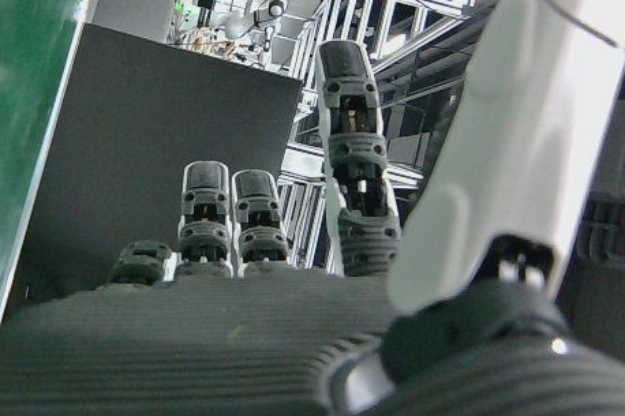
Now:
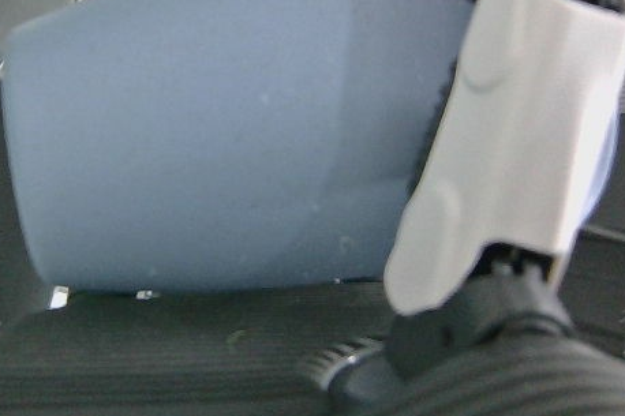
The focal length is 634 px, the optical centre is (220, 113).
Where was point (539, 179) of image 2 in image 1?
moved
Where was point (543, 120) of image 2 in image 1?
moved
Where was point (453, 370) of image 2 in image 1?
on the gripper
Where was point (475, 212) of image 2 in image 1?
moved
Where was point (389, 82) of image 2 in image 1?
out of view
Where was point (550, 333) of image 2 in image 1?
on the gripper
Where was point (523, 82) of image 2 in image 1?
moved
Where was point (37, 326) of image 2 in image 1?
on the gripper
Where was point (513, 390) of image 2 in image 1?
on the gripper
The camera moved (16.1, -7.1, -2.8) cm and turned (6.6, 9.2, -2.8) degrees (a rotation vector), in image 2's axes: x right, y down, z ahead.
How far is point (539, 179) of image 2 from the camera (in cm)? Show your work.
Same point in image 1: it moved, so can't triangulate
Depth ≈ 7.0 cm
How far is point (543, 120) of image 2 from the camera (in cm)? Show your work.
Same point in image 1: it moved, so can't triangulate
Depth ≈ 7.0 cm
